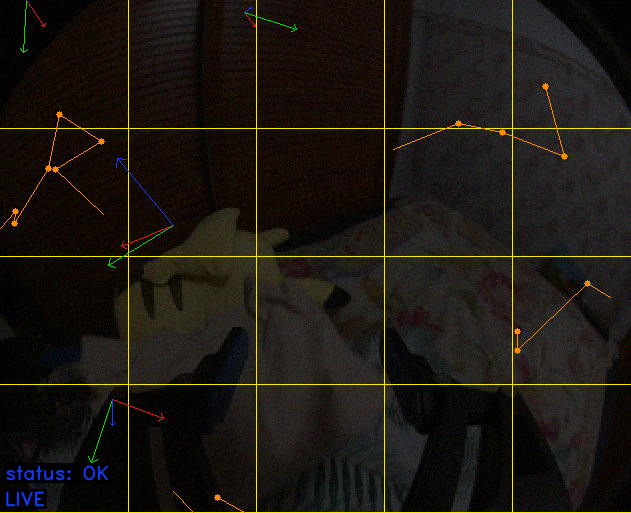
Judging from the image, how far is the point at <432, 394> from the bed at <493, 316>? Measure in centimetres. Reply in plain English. That's roughly 75.4 cm.
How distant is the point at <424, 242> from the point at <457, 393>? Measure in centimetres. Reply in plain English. ~86.8 cm
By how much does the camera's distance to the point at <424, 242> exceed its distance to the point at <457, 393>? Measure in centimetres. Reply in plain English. Approximately 77.6 cm.
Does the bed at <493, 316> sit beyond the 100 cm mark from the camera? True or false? false
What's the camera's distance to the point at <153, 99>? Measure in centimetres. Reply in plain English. 38.8 cm, roughly.
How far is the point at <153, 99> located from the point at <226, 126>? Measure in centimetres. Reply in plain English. Estimated: 21.8 cm.
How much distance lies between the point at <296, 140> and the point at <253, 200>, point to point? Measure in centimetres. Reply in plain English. Around 23.7 cm.
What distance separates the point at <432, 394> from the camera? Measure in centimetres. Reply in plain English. Its depth is about 7.1 cm.
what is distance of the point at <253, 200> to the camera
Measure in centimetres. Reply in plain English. Close to 74.3 cm.
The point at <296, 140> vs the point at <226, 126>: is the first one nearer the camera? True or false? false
